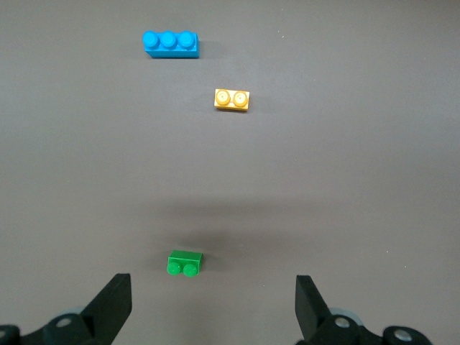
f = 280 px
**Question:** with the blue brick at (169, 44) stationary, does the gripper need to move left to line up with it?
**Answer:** Yes

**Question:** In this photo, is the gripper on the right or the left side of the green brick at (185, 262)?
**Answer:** Right

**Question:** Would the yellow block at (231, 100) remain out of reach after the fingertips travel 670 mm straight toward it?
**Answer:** No

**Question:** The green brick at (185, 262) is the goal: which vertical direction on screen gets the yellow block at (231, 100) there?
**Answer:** Down

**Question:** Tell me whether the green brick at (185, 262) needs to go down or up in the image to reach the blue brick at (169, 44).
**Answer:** Up

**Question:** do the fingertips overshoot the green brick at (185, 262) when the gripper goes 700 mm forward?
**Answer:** Yes

